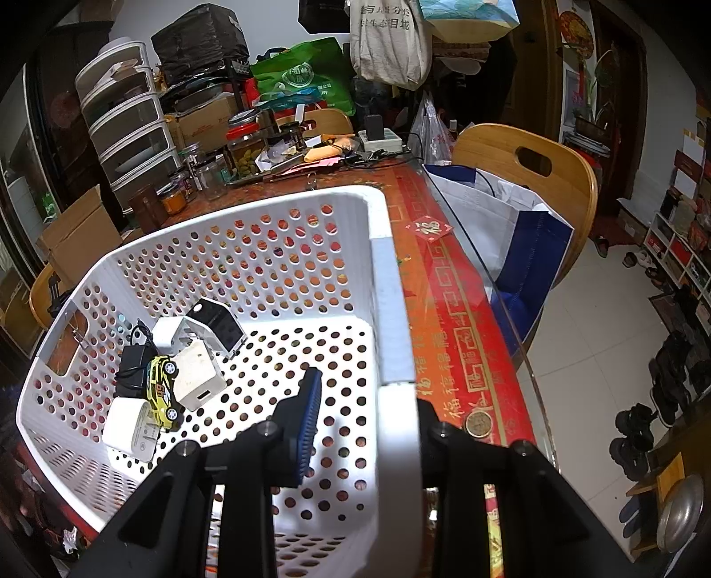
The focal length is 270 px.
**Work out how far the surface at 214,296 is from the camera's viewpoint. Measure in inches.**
9.4

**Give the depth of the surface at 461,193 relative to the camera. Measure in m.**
0.447

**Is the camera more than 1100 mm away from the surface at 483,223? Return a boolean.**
false

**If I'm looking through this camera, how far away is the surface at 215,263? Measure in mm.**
215

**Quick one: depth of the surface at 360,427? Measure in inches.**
6.9

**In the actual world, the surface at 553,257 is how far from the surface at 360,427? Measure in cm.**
44.7

